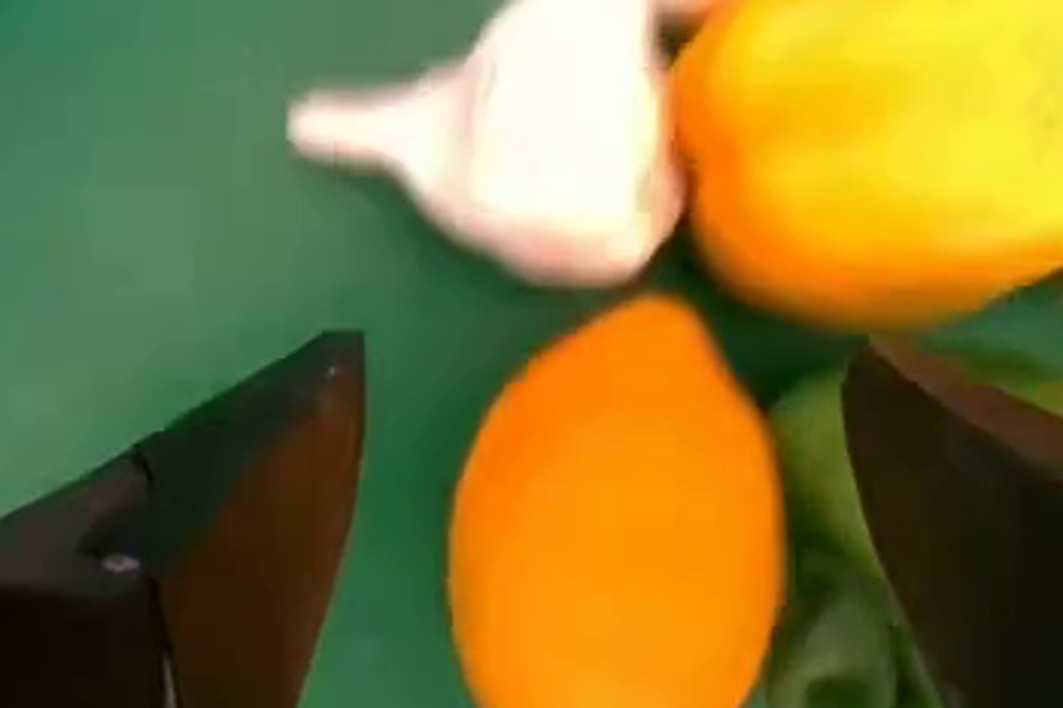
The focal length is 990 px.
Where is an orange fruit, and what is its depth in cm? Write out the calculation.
Location: (618, 521)
Opposite edges: (451, 521), (785, 521)
Size in pixels = 785 - 451 = 334 px
Real size ≈ 5.3 cm
Depth = focal length × real size / size in pixels = 990 × 5.3 / 334 = 15.7 cm
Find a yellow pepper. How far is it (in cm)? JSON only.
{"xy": [921, 95], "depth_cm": 15.5}
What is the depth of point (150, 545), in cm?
6.2
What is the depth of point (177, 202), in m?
0.19
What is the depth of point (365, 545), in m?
0.19
